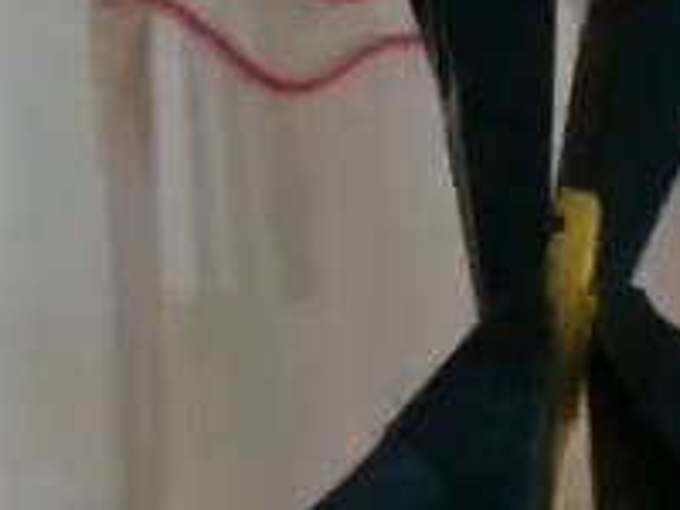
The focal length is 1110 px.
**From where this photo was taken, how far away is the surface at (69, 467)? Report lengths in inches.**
Roughly 10 inches

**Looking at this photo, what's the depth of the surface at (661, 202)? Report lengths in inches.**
Roughly 5 inches

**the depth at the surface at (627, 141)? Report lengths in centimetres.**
Roughly 13 centimetres

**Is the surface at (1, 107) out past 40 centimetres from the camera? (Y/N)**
N

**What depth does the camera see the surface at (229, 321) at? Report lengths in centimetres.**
Roughly 28 centimetres

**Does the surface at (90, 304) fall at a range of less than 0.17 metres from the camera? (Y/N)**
N

